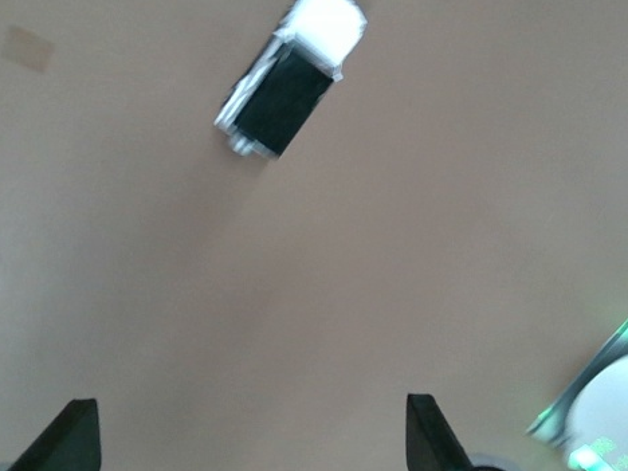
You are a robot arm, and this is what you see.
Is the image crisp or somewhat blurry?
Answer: Somewhat blurry
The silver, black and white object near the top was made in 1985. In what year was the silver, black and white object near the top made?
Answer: 1985
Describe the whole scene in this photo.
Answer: A plain brownish-beige surface fills most of the view, with a silver, black and white object near the top. Two dark gripper fingers poke in at the bottom edge. At the lower right is part of a rounded pale object with a grey edge and a bright green glow.
what's the gap in depth from the surface at [332, 35] to the surface at [360, 451]
Answer: The surface at [360, 451] is 0.210 m farther back.
From where this photo was taken, how far away is the point at [291, 91]?
Answer: Around 0.366 m.
Which is the more faraway one, the surface at [210, 420] or the surface at [212, 10]?
Answer: The more distant is the surface at [210, 420].
